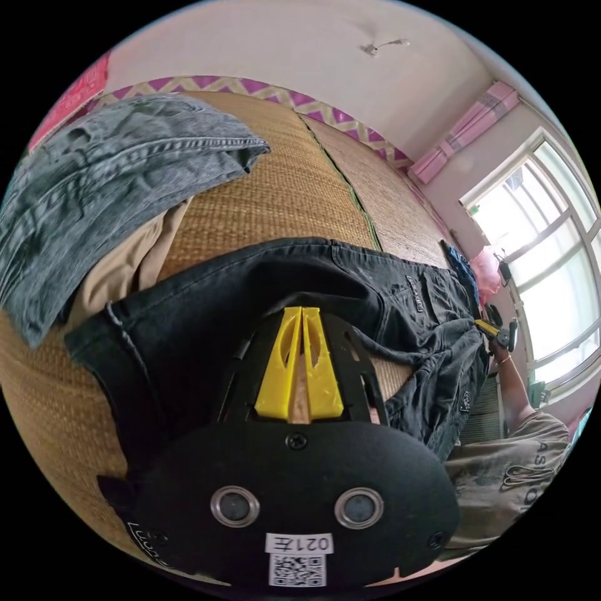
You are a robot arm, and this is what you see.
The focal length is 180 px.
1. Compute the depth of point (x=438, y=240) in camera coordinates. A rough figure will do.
around 1.04 m
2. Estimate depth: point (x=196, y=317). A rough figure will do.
around 0.18 m
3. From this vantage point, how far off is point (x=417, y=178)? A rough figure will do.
around 1.98 m
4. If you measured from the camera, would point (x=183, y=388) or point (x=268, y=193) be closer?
point (x=183, y=388)
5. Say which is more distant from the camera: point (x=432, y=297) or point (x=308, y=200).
point (x=432, y=297)
